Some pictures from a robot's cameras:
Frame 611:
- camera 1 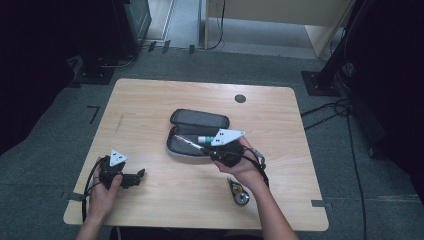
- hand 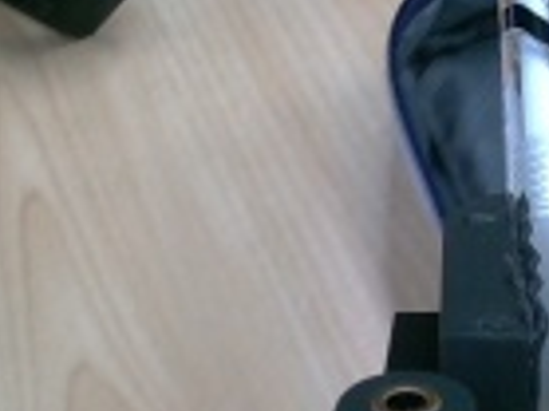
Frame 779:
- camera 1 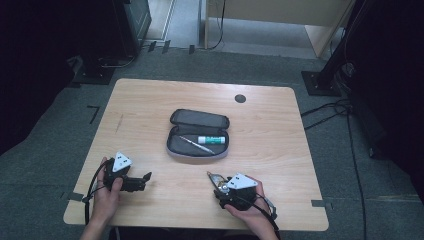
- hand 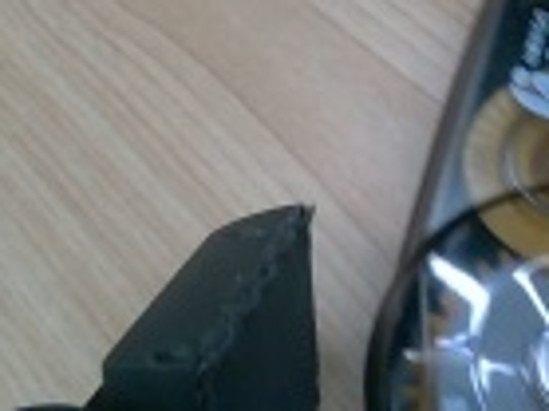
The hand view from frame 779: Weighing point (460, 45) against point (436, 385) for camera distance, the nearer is point (436, 385).
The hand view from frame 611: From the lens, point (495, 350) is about 72 millimeters away.
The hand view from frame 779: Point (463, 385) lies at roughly 93 millimeters from the camera.
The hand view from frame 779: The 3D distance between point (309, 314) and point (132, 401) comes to 27 millimeters.
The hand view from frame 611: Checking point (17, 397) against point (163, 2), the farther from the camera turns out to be point (163, 2).
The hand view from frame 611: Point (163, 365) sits 229 millimeters from the camera.
